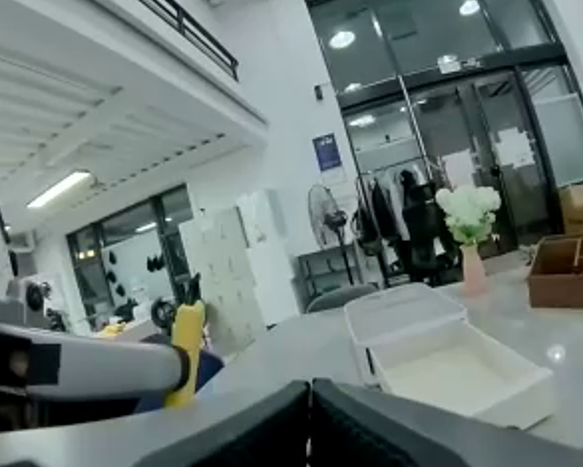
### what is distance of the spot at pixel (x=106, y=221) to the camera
That's 491.2 cm.

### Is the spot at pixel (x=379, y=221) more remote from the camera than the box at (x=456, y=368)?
Yes.

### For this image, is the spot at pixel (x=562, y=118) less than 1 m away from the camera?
No.

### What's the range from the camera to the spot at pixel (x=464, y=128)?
The spot at pixel (x=464, y=128) sits about 353.7 cm away.

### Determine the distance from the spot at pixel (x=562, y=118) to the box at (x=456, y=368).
About 467.9 cm apart.

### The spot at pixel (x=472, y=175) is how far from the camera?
Somewhere near 352.4 cm.

